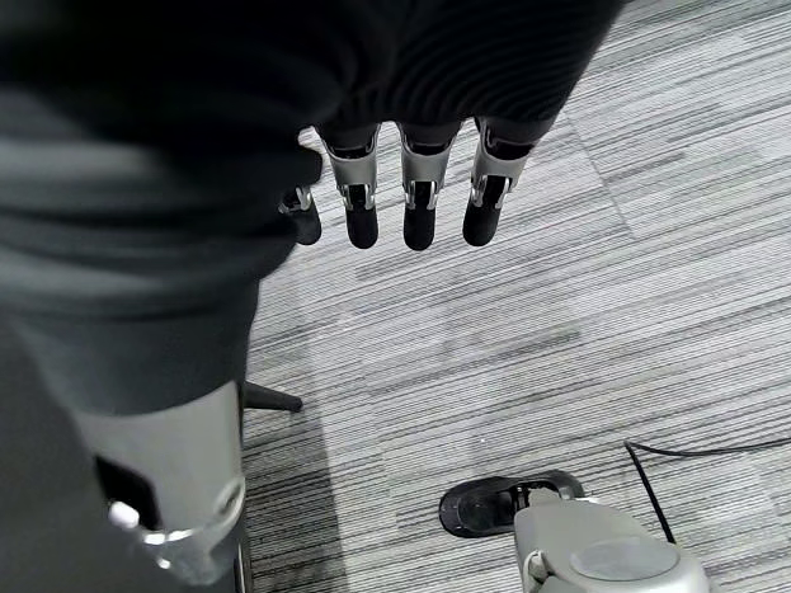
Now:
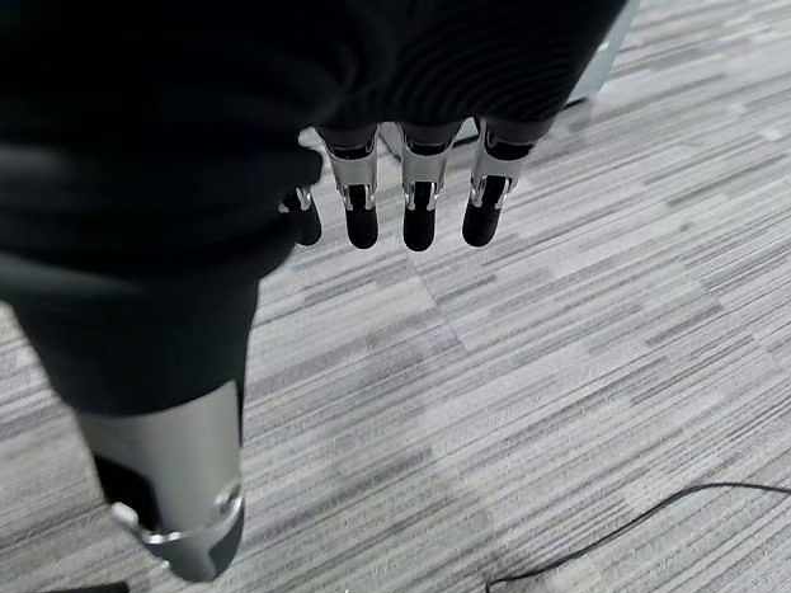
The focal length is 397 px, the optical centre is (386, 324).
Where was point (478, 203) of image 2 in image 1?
on the gripper
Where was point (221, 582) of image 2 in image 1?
[373, 413]
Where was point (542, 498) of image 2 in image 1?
[704, 395]
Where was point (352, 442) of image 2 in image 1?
[496, 316]
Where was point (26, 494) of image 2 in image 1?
hidden
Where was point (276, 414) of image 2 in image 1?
[423, 284]
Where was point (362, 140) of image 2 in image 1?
on the gripper
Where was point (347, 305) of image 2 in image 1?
hidden
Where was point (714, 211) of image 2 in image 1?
out of view
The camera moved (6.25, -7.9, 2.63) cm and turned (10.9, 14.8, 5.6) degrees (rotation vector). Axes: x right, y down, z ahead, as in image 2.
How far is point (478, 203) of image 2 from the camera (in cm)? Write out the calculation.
In image 1: it moves with the camera, so can't triangulate
Estimated depth ≈ 16.3 cm
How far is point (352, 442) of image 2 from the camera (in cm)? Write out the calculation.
In image 1: (496, 316)
Lens distortion: small
Without the rotation = (496, 316) rotated by (-10.9, -14.8, -5.6) degrees = (394, 386)
Disparity in y = 386 − 442 = -56 px
Pixels from centre = 386 − 324 = 62 px
Depth = (focal length × move down − pixels from centre × move ahead) ÷ disparity = (397 × (-7.9) − 62 × 2.63) ÷ (-56) = (-3136.3 − 163.06) ÷ (-56) = -3299.36 ÷ (-56) = 58.9 cm
